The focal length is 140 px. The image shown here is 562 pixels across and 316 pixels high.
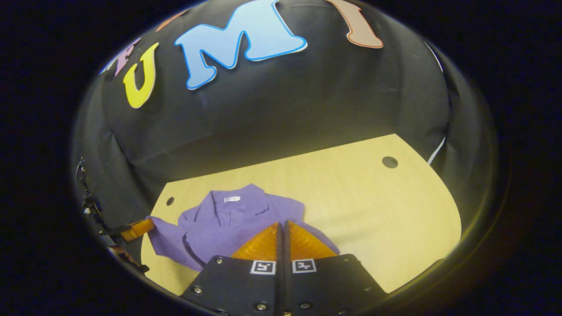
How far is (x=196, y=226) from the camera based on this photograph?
33.4cm

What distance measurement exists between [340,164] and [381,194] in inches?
6.52

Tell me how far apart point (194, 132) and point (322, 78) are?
0.443 m

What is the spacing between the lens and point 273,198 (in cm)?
35.5

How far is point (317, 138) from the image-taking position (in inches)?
17.40

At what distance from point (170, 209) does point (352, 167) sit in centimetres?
73.0

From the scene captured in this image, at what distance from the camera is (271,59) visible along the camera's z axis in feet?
0.842

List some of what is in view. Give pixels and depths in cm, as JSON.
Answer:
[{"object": "table", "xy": [373, 210], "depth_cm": 25.1}, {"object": "shirt", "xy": [228, 219], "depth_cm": 34.1}]

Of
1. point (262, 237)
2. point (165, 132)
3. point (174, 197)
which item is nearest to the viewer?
point (262, 237)

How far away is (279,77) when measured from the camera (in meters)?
0.294

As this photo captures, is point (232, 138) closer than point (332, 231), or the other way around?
point (332, 231)

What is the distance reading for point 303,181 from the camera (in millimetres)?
391

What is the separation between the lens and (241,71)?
0.275m

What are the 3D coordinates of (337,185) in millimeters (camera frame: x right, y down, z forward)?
(145, 72, 344)

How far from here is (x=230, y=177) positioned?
0.502m

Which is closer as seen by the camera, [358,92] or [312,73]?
[312,73]

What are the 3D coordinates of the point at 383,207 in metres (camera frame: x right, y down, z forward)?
(0.233, 0.120, 0.245)

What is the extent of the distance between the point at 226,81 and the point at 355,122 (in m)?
0.415
